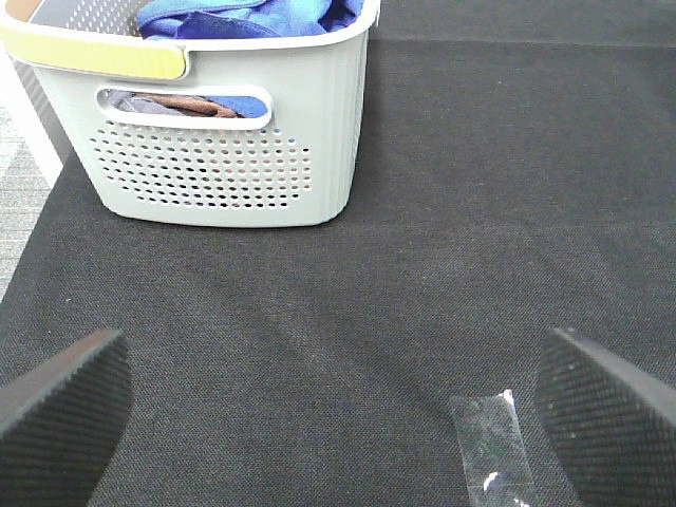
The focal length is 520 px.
Q: The point at column 210, row 270 — depth? No need to be exact.
A: Around 44 cm
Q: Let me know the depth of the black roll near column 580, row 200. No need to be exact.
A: Not in the image
Q: Give a pixel on the basket, and its distance along the optical axis in cm.
A: column 233, row 158, 40 cm
